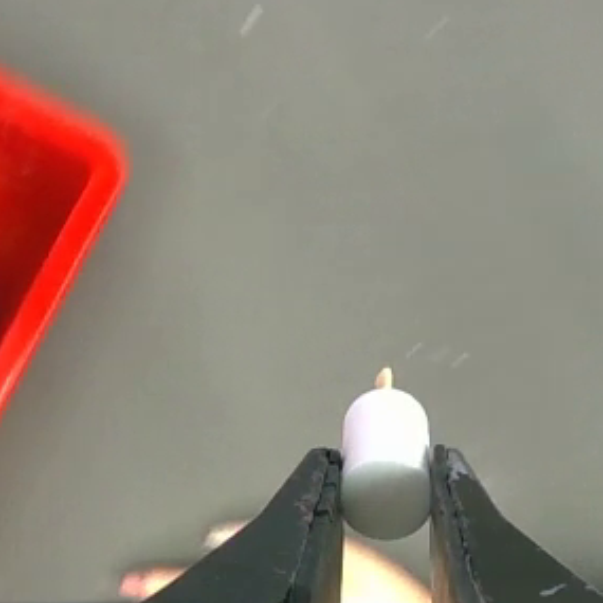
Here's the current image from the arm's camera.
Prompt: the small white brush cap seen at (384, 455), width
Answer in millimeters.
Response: Approx. 14 mm

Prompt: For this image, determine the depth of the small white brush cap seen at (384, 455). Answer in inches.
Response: Approx. 5.3 in

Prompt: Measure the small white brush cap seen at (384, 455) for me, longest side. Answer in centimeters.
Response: Approx. 2.8 cm

